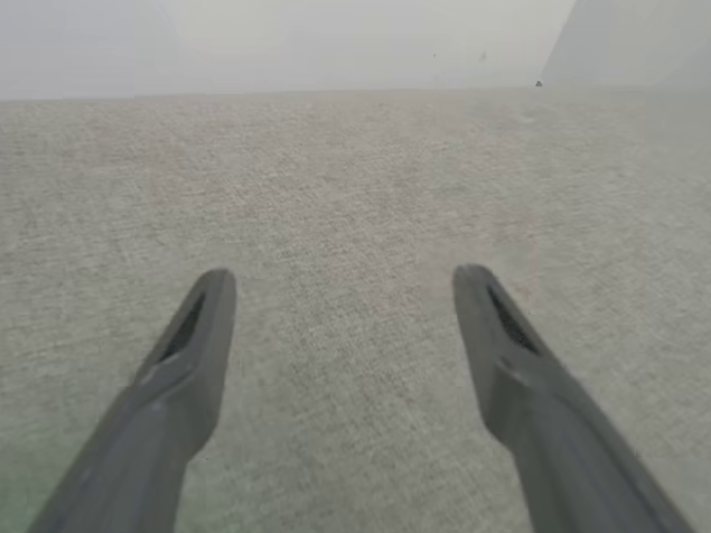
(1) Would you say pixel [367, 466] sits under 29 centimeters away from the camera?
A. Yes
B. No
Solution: A
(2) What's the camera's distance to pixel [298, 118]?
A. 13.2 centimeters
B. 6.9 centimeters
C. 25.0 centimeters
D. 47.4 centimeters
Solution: C
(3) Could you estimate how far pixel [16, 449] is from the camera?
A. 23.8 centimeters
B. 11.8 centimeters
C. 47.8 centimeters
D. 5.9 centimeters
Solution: B
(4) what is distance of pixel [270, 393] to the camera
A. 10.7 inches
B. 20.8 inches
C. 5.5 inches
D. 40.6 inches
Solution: C
